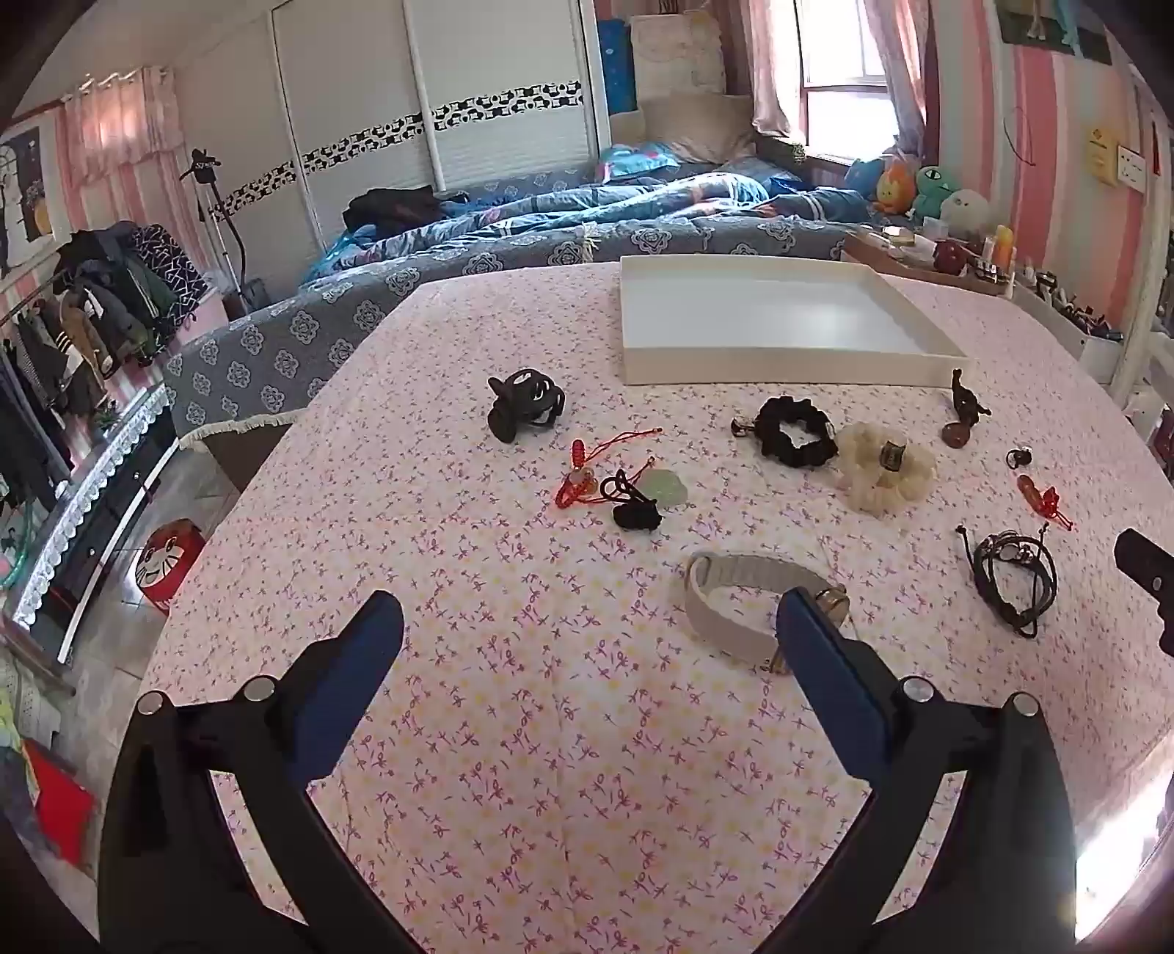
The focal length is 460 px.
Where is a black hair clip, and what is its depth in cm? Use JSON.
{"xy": [525, 404], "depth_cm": 30.7}
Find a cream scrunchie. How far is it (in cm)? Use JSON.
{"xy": [885, 470], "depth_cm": 24.4}
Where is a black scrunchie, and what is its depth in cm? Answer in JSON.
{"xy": [795, 430], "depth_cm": 30.0}
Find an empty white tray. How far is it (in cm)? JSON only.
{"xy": [785, 323], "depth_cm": 41.6}
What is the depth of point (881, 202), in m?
1.097
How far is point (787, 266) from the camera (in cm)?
48.8
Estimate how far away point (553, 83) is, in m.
1.922
